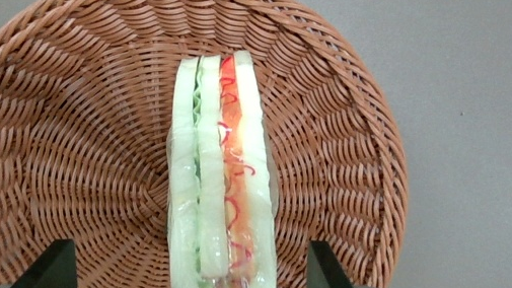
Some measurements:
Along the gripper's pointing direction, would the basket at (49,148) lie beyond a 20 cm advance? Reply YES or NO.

NO

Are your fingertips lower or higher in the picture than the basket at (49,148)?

lower

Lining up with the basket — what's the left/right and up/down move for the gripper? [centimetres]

left 10.9 cm and up 1.4 cm

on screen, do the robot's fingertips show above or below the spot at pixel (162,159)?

below

